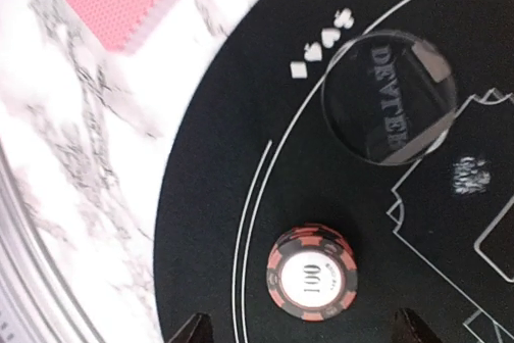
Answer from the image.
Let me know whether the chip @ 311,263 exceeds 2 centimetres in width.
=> Yes
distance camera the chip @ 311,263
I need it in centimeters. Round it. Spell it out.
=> Fourteen centimetres
